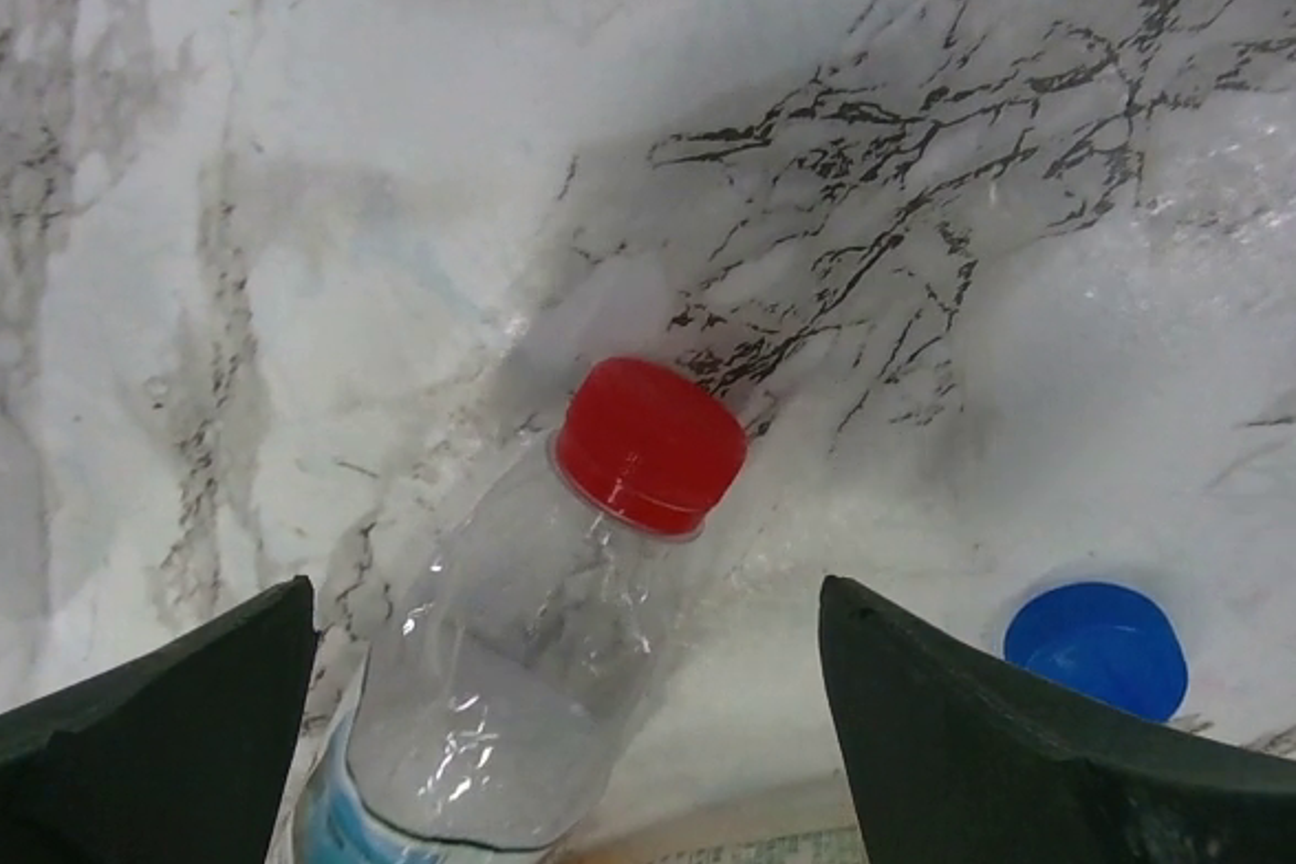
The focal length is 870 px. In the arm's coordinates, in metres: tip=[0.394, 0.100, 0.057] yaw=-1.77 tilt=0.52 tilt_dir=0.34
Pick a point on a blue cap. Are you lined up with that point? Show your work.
Blue cap: at (1098, 640)
Going straight down, the gripper lands at: (621, 511)
Offset right in the image ≈ 0.094 m
Offset up in the image ≈ -0.015 m
Image right, in the arm's axes = (cos(yaw), sin(yaw)) = (cos(-1.77), sin(-1.77)) = (-0.198, -0.980)
Image up, in the arm's axes = (-sin(yaw), cos(yaw)) = (0.980, -0.198)
Move = offset right × image right + offset up × image up = 0.094 × (-0.198, -0.980) + (-0.015) × (0.980, -0.198) = (-0.033, -0.089) m
Goal = tip + move = (0.394, 0.100) + (-0.033, -0.089) = (0.361, 0.011) m
Distance to move = √((-0.033)² + (-0.089)²) = 0.095 m
Lined up (within 0.02 m)? 0.095 ≥ 0.02, so no
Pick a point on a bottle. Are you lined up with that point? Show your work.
Bottle: at (474, 748)
Going straight down, the gripper lands at: (621, 511)
Offset right in the image ≈ -0.016 m
Offset up in the image ≈ -0.031 m
Image right, in the arm's axes = (cos(yaw), sin(yaw)) = (cos(-1.77), sin(-1.77)) = (-0.198, -0.980)
Image up, in the arm's axes = (-sin(yaw), cos(yaw)) = (0.980, -0.198)
Move = offset right × image right + offset up × image up = -0.016 × (-0.198, -0.980) + (-0.031) × (0.980, -0.198) = (-0.027, 0.022) m
Goal = tip + move = (0.394, 0.100) + (-0.027, 0.022) = (0.367, 0.122) m
Distance to move = √((-0.027)² + 0.022²) = 0.035 m
Lined up (within 0.02 m)? 0.035 ≥ 0.02, so no
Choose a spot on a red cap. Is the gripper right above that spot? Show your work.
Red cap: at (651, 446)
Going straight down, the gripper lands at: (621, 511)
Offset right in the image ≈ 0.013 m
Offset up in the image ≈ 0.026 m
Image right, in the arm's axes = (cos(yaw), sin(yaw)) = (cos(-1.77), sin(-1.77)) = (-0.198, -0.980)
Image up, in the arm's axes = (-sin(yaw), cos(yaw)) = (0.980, -0.198)
Move = offset right × image right + offset up × image up = 0.013 × (-0.198, -0.980) + 0.026 × (0.980, -0.198) = (0.023, -0.018) m
Goal = tip + move = (0.394, 0.100) + (0.023, -0.018) = (0.417, 0.082) m
Distance to move = √(0.023² + (-0.018)²) = 0.029 m
Lined up (within 0.02 m)? 0.029 ≥ 0.02, so no
